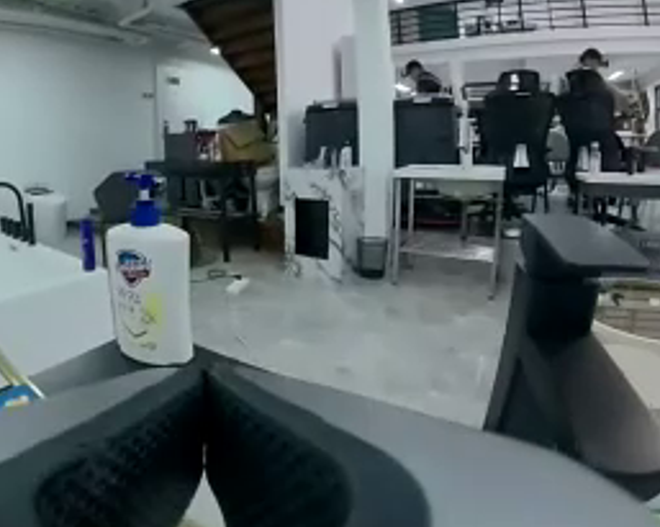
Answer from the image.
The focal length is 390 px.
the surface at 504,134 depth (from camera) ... 2.90 m
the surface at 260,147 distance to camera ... 3.99 m
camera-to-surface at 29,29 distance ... 3.20 m
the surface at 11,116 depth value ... 3.35 m
